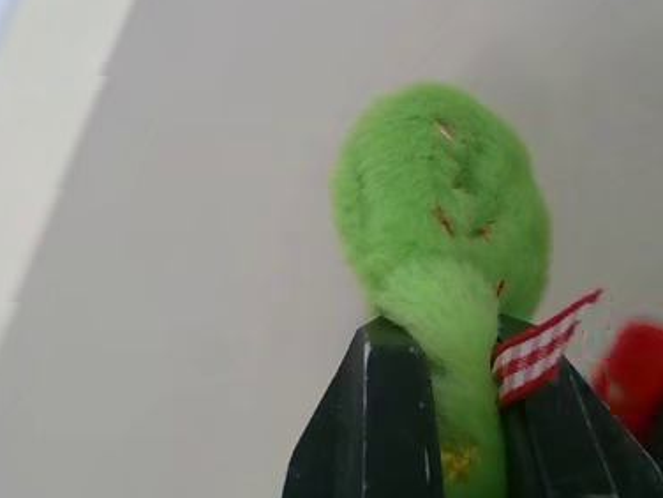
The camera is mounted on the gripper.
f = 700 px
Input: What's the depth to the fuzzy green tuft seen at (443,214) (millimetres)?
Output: 96
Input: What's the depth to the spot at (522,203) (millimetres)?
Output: 105
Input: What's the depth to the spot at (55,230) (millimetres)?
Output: 361
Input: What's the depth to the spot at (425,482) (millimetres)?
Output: 60
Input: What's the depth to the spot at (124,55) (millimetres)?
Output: 366
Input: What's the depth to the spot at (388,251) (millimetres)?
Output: 92
